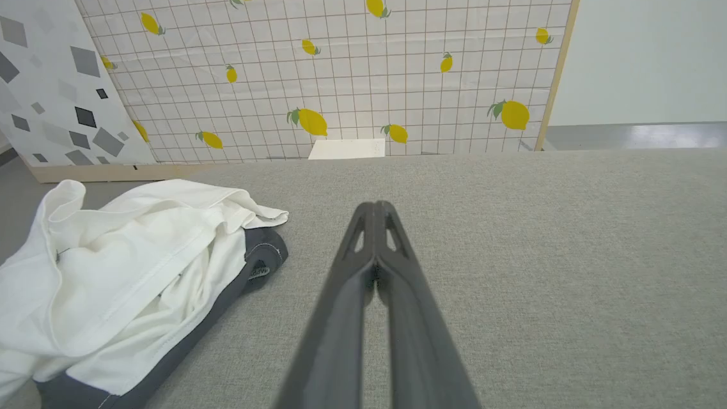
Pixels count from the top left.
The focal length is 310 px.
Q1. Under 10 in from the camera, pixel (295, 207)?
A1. nope

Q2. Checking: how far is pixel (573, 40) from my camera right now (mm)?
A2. 870

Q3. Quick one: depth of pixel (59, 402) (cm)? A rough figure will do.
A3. 19

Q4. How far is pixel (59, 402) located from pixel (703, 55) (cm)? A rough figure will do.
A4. 150

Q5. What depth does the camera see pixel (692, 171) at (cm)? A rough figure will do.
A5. 35

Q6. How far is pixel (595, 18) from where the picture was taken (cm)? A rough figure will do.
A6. 83

